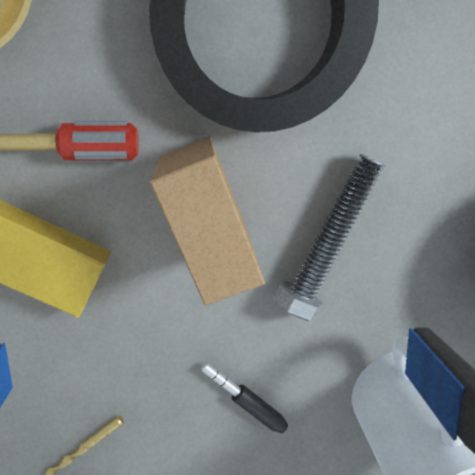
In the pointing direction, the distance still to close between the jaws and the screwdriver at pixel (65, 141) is 0.145 meters.
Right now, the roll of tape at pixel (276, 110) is 0.156 meters from the gripper tips.
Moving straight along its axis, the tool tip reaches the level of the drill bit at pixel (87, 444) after 0.165 meters.
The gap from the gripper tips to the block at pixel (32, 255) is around 0.173 meters.
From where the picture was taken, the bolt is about 0.274 meters away.
